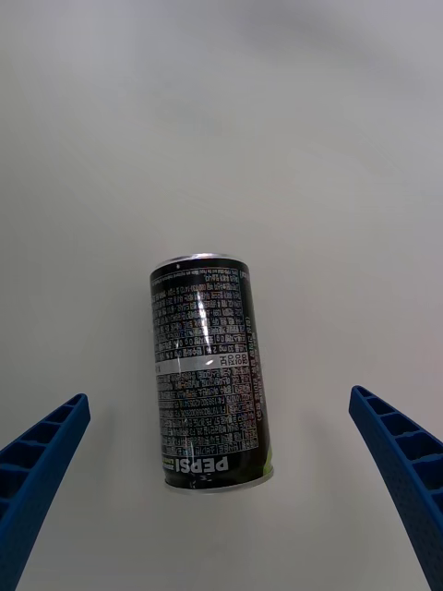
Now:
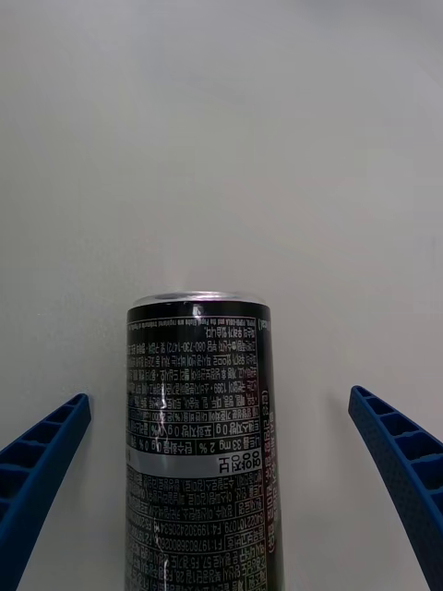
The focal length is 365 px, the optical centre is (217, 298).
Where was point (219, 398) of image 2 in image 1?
[217, 319]
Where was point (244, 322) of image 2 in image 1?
[230, 272]
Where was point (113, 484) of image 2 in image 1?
[146, 404]
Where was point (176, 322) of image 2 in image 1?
[185, 273]
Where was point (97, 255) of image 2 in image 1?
[122, 243]
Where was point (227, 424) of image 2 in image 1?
[223, 335]
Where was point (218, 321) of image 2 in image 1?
[212, 271]
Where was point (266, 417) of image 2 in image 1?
[249, 334]
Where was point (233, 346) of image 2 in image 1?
[223, 286]
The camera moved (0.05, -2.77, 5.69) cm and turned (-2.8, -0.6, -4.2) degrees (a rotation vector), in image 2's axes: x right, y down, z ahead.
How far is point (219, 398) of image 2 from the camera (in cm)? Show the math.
Same point in image 1: (217, 319)
Lens distortion: small
Corrected for the turn = (217, 319) rotated by (2.8, 0.6, 4.2) degrees = (220, 301)
Parallax in y = 301 - 398 = -97 px
Pixels from centre = 301 - 298 = 3 px
Depth = (focal length · move down - pixels from centre · move ahead) / parallax = (365 · (-2.77) - 3 · 5.69) / (-97) = (-1011.05 - 17.07) / (-97) = -1028.12 / (-97) = 10.6 cm
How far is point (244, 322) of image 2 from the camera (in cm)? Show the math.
Same point in image 1: (230, 272)
Lens distortion: small
Corrected for the turn = (230, 272) rotated by (2.8, 0.6, 4.2) degrees = (236, 255)
Parallax in y = 255 - 322 = -67 px
Pixels from centre = 255 - 298 = -43 px
Depth = (focal length · move down - pixels from centre · move ahead) / parallax = (365 · (-2.77) - (-43) · 5.69) / (-67) = (-1011.05 - (-244.67)) / (-67) = -766.38 / (-67) = 11.4 cm
